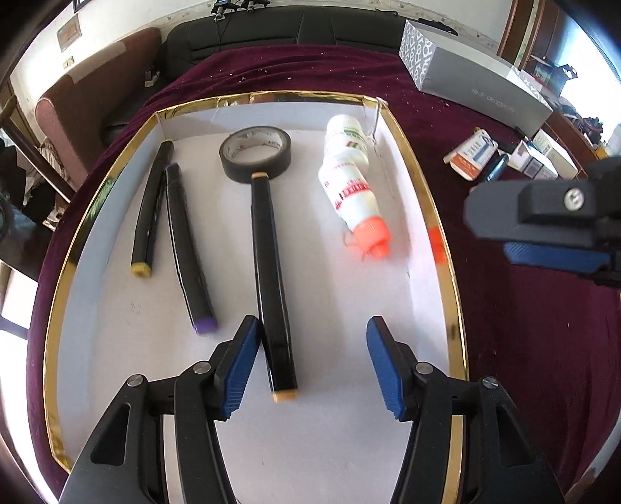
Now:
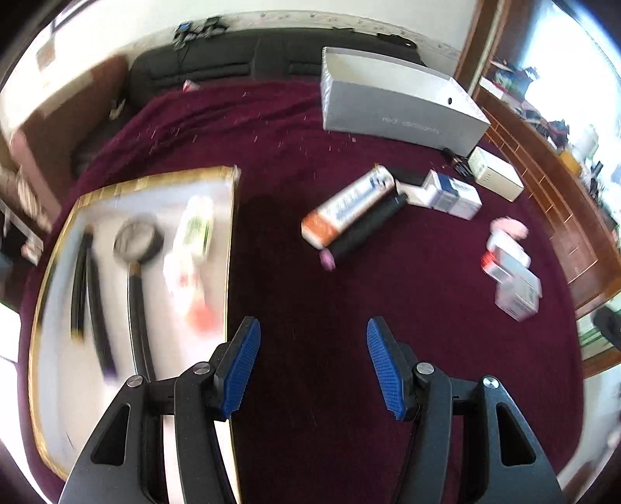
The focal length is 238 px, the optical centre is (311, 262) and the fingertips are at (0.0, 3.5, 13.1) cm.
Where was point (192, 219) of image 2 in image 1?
[348, 128]
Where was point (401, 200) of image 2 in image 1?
[504, 160]
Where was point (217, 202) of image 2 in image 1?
[362, 125]
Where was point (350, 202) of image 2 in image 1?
[477, 150]
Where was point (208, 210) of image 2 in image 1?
[359, 127]
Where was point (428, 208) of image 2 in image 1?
[520, 172]
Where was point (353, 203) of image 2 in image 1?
[479, 151]
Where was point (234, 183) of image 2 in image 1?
[380, 110]
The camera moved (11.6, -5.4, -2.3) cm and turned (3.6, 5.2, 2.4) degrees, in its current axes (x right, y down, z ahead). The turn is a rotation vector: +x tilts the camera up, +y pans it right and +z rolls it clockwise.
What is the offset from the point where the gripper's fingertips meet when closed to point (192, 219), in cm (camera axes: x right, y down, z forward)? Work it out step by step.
Match in image 1: (348, 128)
Lens distortion: too large to triangulate
Depth by eye ≈ 19.3 cm
Right of the camera ≈ -10.7 cm
Down from the camera ≈ -3.9 cm
From the fingertips = (right, down, depth) − fingertips = (-10.7, -3.9, 19.3) − (0.0, 3.5, 13.1) = (-10.7, -7.4, 6.2) cm
Is that point where the fingertips would close? no
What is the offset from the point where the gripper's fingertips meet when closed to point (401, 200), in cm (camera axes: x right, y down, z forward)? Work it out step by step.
Match in image 1: (504, 160)
Lens distortion: too large to triangulate
Depth by eye ≈ 25.5 cm
Right of the camera ≈ 10.5 cm
Down from the camera ≈ -7.2 cm
From the fingertips = (right, down, depth) − fingertips = (10.5, -7.2, 25.5) − (0.0, 3.5, 13.1) = (10.5, -10.7, 12.4) cm
Is that point where the fingertips would close? no
